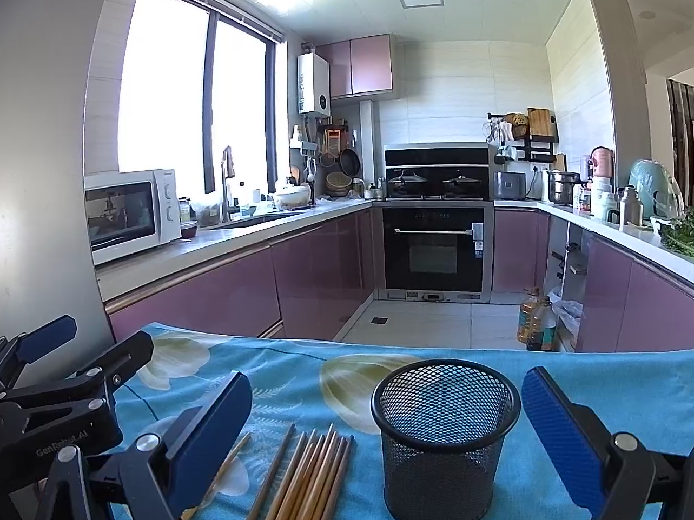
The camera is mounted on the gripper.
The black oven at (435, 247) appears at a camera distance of 248.5 cm.
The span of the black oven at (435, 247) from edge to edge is 76.4 cm.
